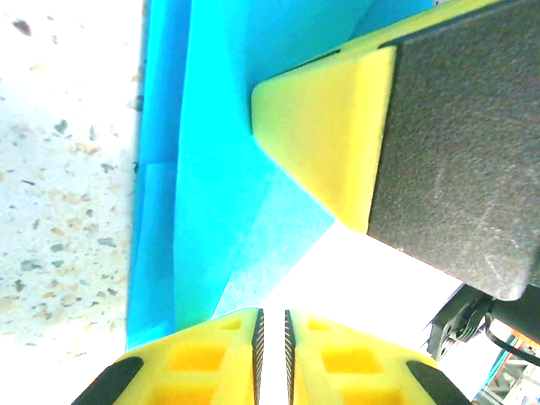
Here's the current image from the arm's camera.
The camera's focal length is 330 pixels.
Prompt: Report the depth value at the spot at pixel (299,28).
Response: 3.3 inches.

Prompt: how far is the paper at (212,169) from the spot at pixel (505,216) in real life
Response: 2.5 inches.

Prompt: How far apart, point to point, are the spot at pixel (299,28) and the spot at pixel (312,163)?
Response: 1.5 inches.

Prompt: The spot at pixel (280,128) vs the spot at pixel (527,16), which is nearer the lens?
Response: The spot at pixel (527,16).

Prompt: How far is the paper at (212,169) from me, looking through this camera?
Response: 3.3 inches.

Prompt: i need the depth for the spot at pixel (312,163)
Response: 2.7 inches.

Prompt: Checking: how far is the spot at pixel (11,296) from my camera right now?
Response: 2.7 inches.

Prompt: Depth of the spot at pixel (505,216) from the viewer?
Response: 2.2 inches.

